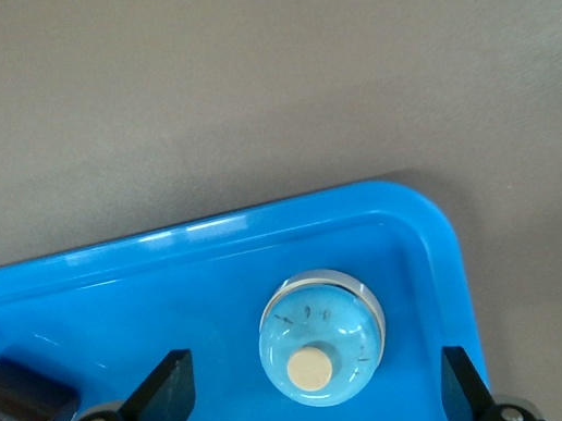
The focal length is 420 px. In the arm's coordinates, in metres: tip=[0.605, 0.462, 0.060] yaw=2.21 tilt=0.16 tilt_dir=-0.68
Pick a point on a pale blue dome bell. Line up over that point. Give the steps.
Pale blue dome bell: at (324, 322)
Spot straight below the gripper: (327, 329)
Gap right in the picture ≈ -0.002 m
Gap up in the picture ≈ 0.003 m
Picture right, in the arm's axes = (cos(yaw), sin(yaw)) = (cos(2.21), sin(2.21)) = (-0.597, 0.803)
Picture up, in the arm's axes = (-sin(yaw), cos(yaw)) = (-0.803, -0.597)
Move = gap right × picture right + gap up × picture up = -0.002 × (-0.597, 0.803) + 0.003 × (-0.803, -0.597) = (-0.001, -0.003) m
Goal = tip + move = (0.605, 0.462) + (-0.001, -0.003) = (0.604, 0.459) m
Distance to move = √((-0.001)² + (-0.003)²) = 0.003 m
Lined up before moving (within 0.02 m)? 0.003 < 0.02, so yes
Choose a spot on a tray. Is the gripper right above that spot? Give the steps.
Tray: at (94, 314)
Spot straight below the gripper: (327, 329)
Gap right in the picture ≈ -0.144 m
Gap up in the picture ≈ -0.015 m, ignoring height (the point only appears above the landing spot because of the viewpoint)
Picture right, in the arm's axes = (cos(yaw), sin(yaw)) = (cos(2.21), sin(2.21)) = (-0.597, 0.803)
Picture up, in the arm's axes = (-sin(yaw), cos(yaw)) = (-0.803, -0.597)
Move = gap right × picture right + gap up × picture up = -0.144 × (-0.597, 0.803) + (-0.015) × (-0.803, -0.597) = (0.098, -0.107) m
Goal = tip + move = (0.605, 0.462) + (0.098, -0.107) = (0.703, 0.355) m
Distance to move = √(0.098² + (-0.107)²) = 0.145 m
Lined up (within 0.02 m)? 0.145 ≥ 0.02, so no
